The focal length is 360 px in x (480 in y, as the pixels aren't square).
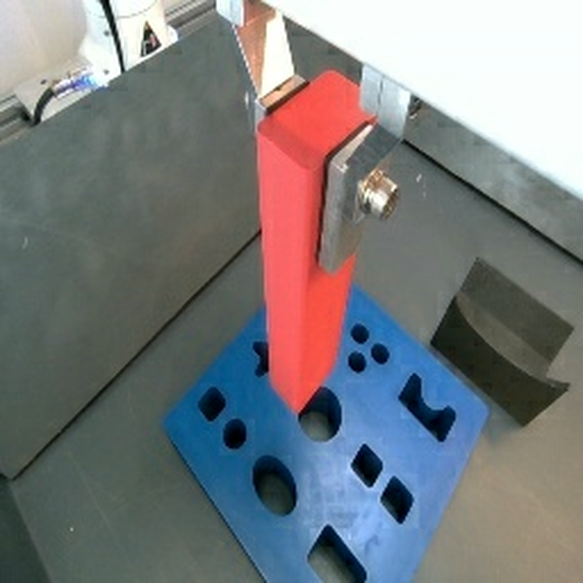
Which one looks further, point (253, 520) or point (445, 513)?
point (445, 513)

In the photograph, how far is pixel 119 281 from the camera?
40.2 centimetres

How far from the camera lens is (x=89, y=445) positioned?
14.89 inches

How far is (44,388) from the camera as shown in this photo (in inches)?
14.33

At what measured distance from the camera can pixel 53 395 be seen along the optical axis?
37.0cm

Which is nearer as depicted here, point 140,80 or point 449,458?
point 449,458

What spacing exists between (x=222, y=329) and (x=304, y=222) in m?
0.330

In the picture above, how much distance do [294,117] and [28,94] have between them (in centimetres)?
64.7

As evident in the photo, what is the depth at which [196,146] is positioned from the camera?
1.472 ft

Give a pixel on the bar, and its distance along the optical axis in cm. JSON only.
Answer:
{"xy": [310, 240], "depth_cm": 13.8}

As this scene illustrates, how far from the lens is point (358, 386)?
0.359 m

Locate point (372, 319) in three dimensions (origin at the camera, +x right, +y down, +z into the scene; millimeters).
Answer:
(97, 21, 394)

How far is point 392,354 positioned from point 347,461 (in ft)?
0.330

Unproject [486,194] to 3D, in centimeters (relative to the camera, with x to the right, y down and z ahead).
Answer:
(31.4, -11.6, 55.1)

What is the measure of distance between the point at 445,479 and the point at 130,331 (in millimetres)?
350

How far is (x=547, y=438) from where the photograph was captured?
1.269 feet

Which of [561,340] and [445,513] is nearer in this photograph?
[445,513]

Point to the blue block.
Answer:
[237,447]

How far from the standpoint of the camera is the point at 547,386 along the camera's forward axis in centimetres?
34.6
